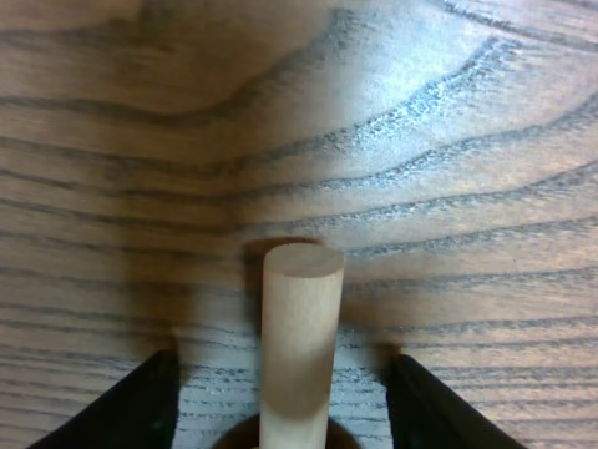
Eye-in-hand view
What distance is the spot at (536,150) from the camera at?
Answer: 0.084 meters or so.
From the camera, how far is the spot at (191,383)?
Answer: Approximately 0.097 meters.
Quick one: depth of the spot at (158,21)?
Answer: Somewhere near 0.074 meters.
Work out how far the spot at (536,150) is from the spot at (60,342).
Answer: 0.113 meters
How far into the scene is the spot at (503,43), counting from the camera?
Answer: Approximately 0.078 meters.
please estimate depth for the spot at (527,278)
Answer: I'd say 0.093 meters.
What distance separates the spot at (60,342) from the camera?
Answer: Maybe 0.092 meters.
